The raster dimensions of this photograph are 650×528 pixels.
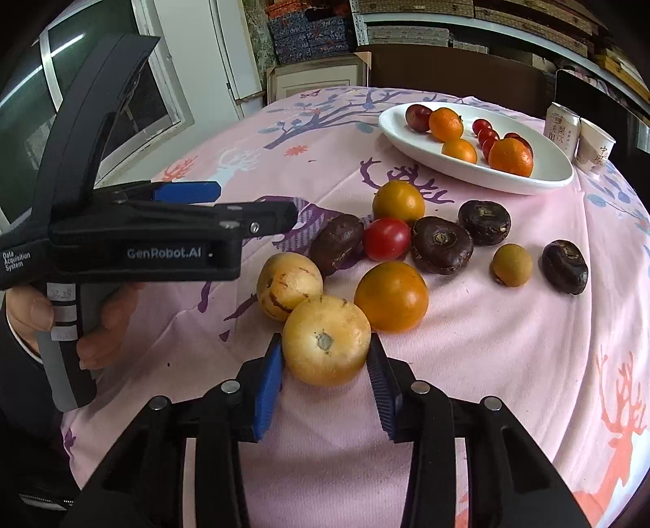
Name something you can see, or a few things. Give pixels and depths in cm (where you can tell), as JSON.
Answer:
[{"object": "white oval plate", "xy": [561, 179]}, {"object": "red tomato", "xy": [386, 239], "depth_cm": 14.8}, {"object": "small longan", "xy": [511, 265], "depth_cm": 12.5}]

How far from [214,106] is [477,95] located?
4.313ft

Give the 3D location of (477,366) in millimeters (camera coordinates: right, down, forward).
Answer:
(81, 48, 110)

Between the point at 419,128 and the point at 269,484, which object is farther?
the point at 419,128

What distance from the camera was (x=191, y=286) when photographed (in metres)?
0.182

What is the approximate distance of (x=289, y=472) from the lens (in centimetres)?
9.2

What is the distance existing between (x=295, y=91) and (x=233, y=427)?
150.3cm

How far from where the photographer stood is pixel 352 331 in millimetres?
107

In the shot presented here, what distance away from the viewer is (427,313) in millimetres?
136

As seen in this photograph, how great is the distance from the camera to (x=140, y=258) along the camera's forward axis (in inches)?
2.62

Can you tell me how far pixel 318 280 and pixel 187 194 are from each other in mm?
133

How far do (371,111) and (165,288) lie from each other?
16.65 inches

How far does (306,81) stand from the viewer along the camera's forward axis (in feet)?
3.402

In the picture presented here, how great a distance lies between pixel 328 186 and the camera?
23.0 cm

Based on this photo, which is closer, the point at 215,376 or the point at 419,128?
the point at 215,376

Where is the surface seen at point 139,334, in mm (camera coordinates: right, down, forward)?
(-152, 47, 159)

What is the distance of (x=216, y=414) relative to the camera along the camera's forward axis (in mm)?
62

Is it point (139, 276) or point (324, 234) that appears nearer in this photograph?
point (139, 276)
